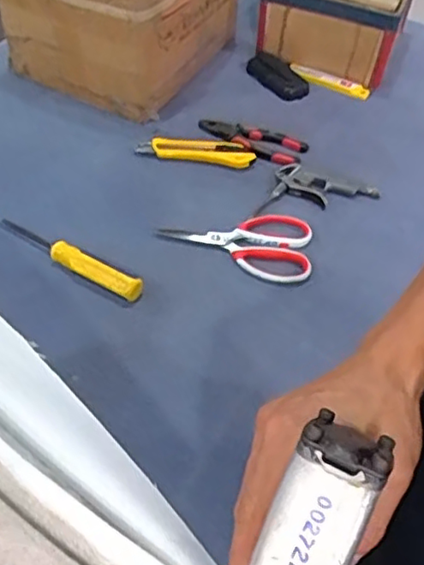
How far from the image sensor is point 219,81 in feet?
3.219

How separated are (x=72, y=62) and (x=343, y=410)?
708 mm

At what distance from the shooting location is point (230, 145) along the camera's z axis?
85.6 cm

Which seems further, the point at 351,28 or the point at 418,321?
the point at 351,28

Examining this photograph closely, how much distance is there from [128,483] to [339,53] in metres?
0.796

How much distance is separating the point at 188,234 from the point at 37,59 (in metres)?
0.378

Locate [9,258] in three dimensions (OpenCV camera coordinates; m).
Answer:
(-0.234, -0.027, 0.728)

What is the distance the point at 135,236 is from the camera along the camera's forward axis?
75.1 centimetres

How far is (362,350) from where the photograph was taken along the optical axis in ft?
1.165

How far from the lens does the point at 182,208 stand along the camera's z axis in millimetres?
787

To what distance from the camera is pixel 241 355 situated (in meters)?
0.665

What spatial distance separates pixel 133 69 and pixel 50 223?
238 mm

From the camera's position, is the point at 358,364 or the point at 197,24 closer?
the point at 358,364

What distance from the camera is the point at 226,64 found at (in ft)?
3.306

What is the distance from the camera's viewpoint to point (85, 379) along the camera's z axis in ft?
2.040

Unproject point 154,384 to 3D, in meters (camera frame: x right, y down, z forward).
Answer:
(-0.058, 0.104, 0.623)

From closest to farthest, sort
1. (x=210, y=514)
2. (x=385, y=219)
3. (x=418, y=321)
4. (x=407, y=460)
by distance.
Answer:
(x=407, y=460)
(x=418, y=321)
(x=210, y=514)
(x=385, y=219)

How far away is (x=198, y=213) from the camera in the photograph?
2.571 feet

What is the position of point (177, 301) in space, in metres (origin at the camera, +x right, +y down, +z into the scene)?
(-0.038, 0.022, 0.690)

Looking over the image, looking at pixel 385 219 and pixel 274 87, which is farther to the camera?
pixel 274 87

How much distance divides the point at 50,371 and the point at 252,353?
297mm

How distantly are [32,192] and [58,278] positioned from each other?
15.3 cm

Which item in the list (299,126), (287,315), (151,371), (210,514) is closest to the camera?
(210,514)
